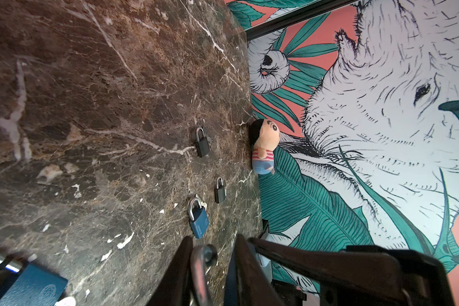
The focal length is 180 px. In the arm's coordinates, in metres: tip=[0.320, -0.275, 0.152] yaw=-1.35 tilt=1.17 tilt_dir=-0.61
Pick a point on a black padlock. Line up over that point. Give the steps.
Black padlock: at (220, 195)
Spot straight below the gripper: (76, 220)
Error right in the image ≈ 0.267 m
Error up in the image ≈ 0.006 m
Image right, in the arm's axes = (cos(yaw), sin(yaw)) = (cos(-1.35), sin(-1.35)) = (0.219, -0.976)
Image up, in the arm's axes = (-sin(yaw), cos(yaw)) = (0.976, 0.219)
Move = error right × image right + error up × image up = 0.267 × (0.219, -0.976) + 0.006 × (0.976, 0.219) = (0.064, -0.259) m
Goal = tip + move = (0.320, -0.275) + (0.064, -0.259) = (0.384, -0.534) m
Distance to move = √(0.064² + (-0.259)²) = 0.267 m
Already lined up (within 0.02 m)? 0.267 ≥ 0.02, so no
